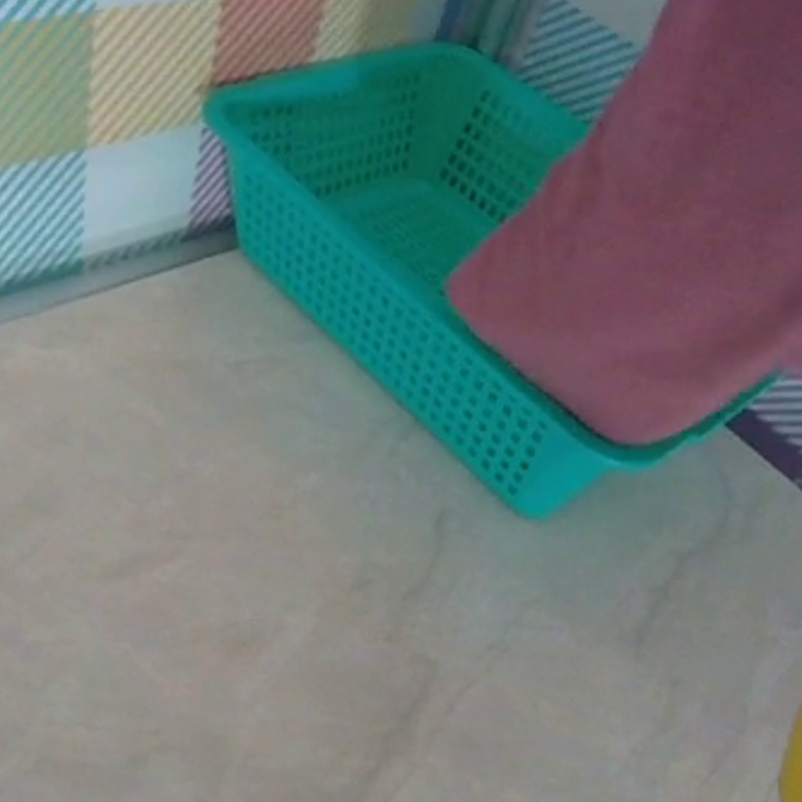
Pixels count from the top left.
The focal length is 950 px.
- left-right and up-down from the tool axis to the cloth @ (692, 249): 16.4 cm right, then 4.6 cm down
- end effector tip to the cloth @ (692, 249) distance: 35.8 cm
